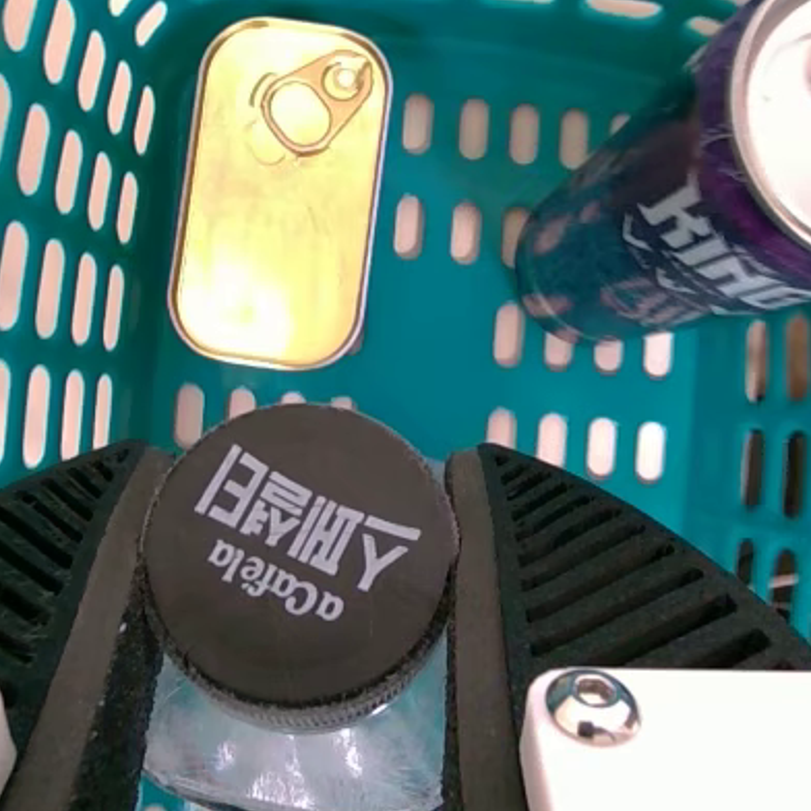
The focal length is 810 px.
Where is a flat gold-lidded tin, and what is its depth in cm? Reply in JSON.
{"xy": [282, 193], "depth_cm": 23.3}
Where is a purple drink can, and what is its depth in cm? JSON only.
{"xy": [687, 176], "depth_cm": 14.6}
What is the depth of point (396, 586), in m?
0.10
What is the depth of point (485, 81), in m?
0.29
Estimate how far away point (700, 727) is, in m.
0.07
